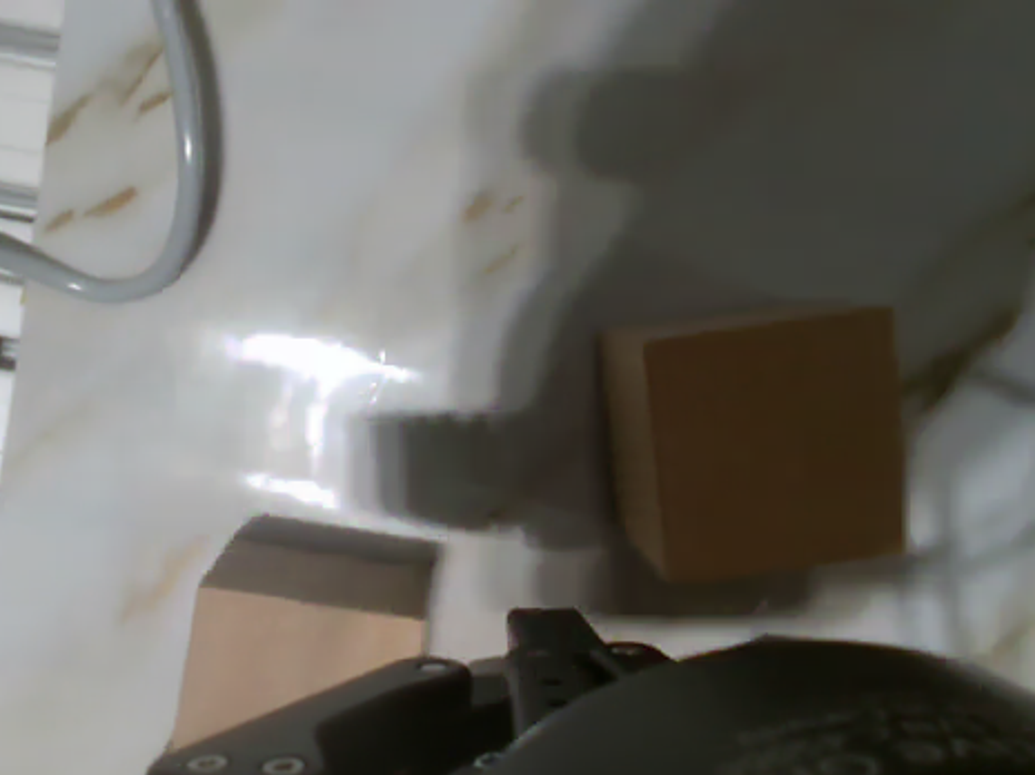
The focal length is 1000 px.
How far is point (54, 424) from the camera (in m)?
0.308
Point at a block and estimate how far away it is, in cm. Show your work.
Position in the image: (751, 399)
Endpoints: (612, 460), (900, 430)
Size in the image = √((900 - 612)² + (460 - 430)²) = 290 px
Actual size ≈ 7.4 cm
Distance = focal length × actual size / size in the image = 1000 × 7.4 / 290 = 25.5 cm
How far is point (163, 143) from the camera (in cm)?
29.6
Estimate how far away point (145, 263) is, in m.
0.301
